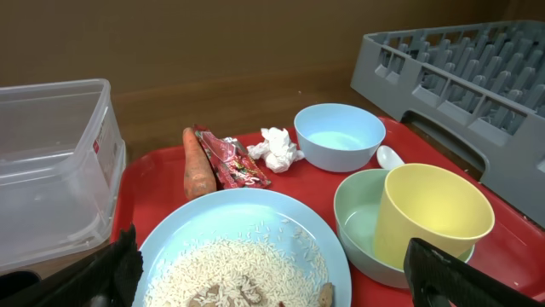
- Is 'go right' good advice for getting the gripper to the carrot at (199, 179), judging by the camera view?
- no
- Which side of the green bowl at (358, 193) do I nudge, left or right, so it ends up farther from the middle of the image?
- left
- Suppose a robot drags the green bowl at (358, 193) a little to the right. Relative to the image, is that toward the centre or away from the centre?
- away from the centre
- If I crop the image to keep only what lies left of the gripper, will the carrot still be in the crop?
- yes
